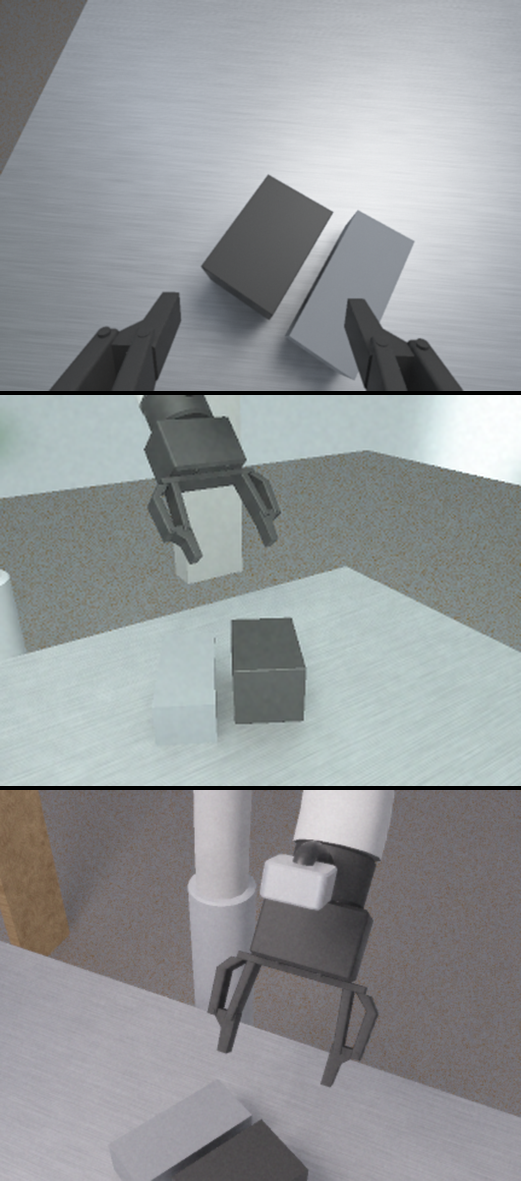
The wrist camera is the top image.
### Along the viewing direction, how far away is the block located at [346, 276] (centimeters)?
24.1 cm

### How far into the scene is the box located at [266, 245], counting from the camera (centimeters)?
23.3 cm

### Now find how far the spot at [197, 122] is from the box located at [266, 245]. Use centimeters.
18.7 cm

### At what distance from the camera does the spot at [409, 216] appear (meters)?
0.308 m

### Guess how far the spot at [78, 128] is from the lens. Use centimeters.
34.5 cm

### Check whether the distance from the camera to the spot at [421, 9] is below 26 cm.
No

